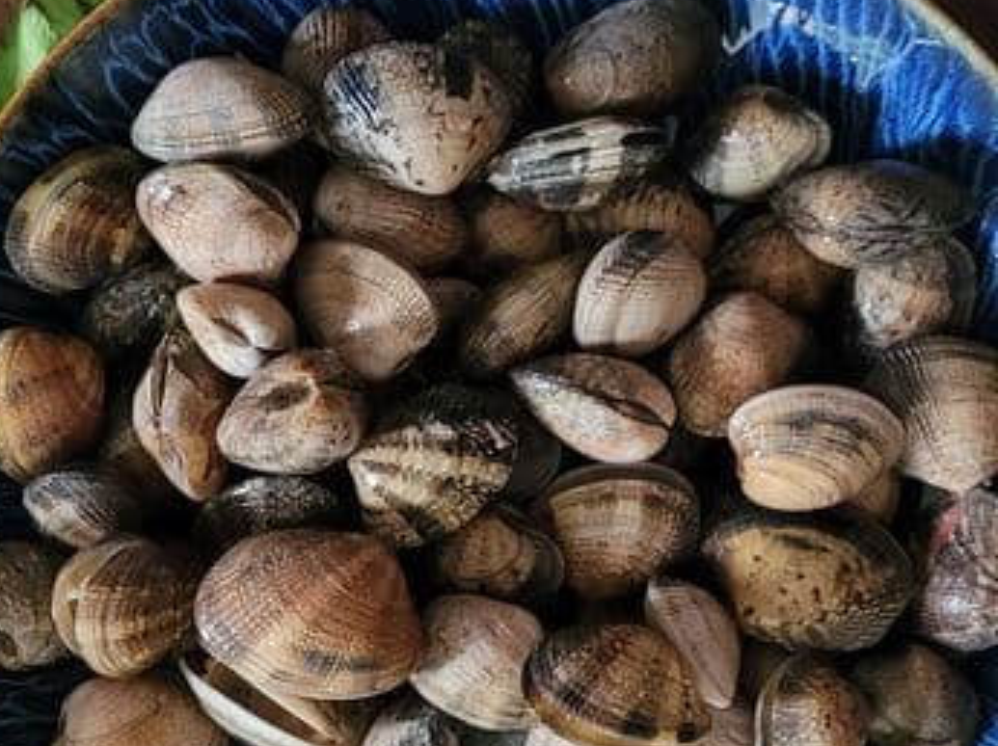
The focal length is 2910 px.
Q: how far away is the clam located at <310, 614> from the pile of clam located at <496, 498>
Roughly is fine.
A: 4 centimeters
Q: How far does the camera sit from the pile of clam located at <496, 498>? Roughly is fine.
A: 47 centimeters
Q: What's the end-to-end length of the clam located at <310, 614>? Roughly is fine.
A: 4 centimeters
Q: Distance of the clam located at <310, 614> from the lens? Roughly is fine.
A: 46 centimeters
